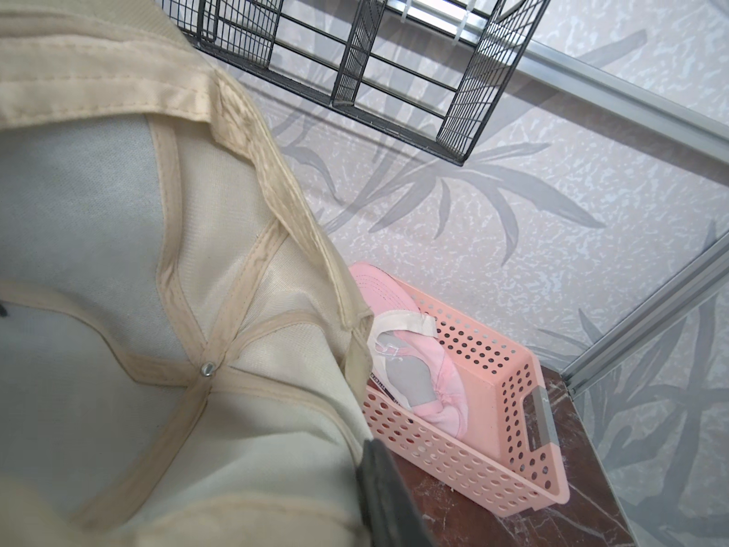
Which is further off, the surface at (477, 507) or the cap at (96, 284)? the surface at (477, 507)
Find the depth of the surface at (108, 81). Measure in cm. 9.6 cm
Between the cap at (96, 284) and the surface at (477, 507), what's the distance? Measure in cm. 42.1 cm
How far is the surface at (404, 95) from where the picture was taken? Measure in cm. 44.6 cm
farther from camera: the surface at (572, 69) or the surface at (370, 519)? the surface at (572, 69)
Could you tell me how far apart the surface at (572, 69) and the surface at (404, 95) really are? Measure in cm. 19.7 cm
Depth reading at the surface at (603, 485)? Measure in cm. 46.3 cm
